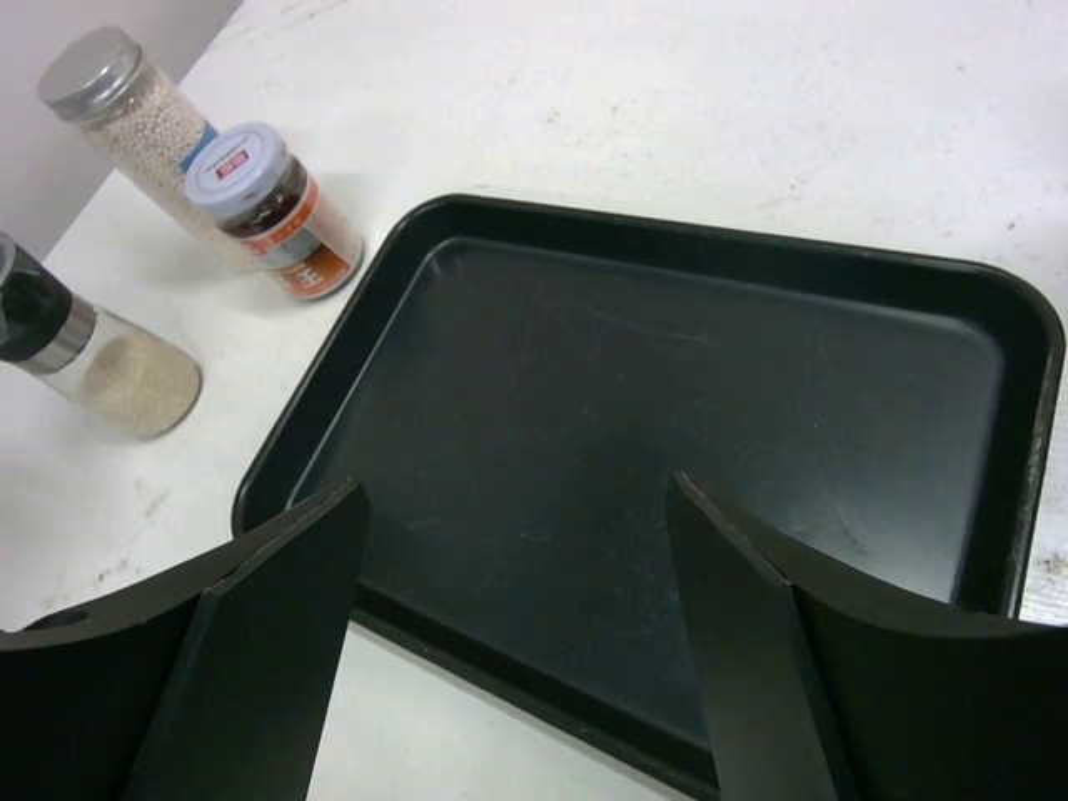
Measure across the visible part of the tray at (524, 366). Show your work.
Real size: about 34.3 cm
Opposite edges: (272, 431), (1025, 563)
Size in the image = sqrt((1025 - 272)^2 + (563 - 431)^2) = 764 px
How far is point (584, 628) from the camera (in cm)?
28.4
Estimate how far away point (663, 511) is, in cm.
29.6
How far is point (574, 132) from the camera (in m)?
0.425
